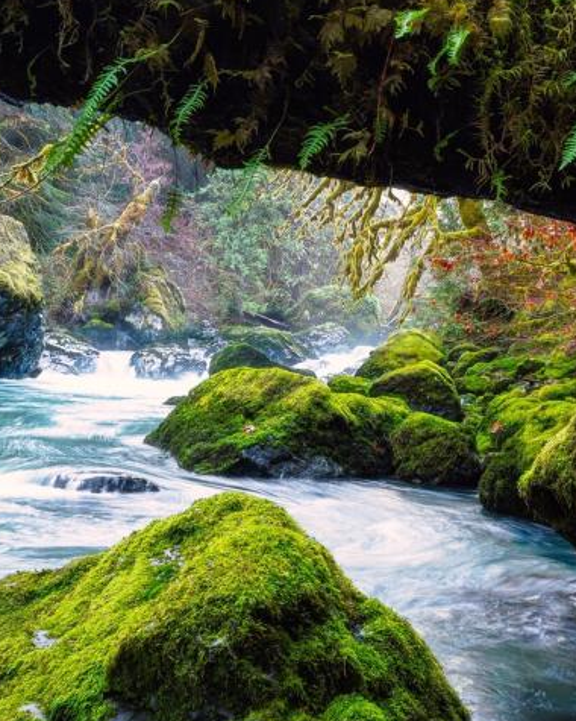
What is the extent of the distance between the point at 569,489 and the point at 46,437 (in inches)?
367

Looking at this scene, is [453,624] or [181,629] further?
[453,624]

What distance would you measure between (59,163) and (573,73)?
5.49 ft

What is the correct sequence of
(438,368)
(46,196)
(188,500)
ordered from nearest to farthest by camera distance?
1. (188,500)
2. (438,368)
3. (46,196)

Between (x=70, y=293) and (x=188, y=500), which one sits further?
(x=70, y=293)

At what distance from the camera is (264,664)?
7.82ft

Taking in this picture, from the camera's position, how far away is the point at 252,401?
10285 millimetres

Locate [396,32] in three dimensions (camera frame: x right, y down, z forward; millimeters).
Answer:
(328, -991, 2184)

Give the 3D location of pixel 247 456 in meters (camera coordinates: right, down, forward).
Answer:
(-0.53, 1.27, 9.56)

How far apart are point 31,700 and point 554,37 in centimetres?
282

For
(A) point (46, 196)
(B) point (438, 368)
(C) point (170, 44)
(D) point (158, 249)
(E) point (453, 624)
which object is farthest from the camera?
(D) point (158, 249)

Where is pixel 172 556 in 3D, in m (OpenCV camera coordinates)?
(-0.49, 0.83, 3.06)

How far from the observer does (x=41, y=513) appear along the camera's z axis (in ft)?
25.8

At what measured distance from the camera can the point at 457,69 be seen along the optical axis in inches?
91.8

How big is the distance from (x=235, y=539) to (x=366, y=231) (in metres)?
6.33

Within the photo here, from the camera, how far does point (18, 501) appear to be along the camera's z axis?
835cm

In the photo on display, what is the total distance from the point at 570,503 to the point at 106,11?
13.1 ft

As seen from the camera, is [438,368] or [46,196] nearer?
[438,368]

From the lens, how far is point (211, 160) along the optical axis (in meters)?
2.61

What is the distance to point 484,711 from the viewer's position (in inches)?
163

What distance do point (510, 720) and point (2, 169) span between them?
19.9 meters

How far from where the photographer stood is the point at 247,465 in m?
9.55

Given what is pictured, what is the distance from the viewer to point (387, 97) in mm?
2358
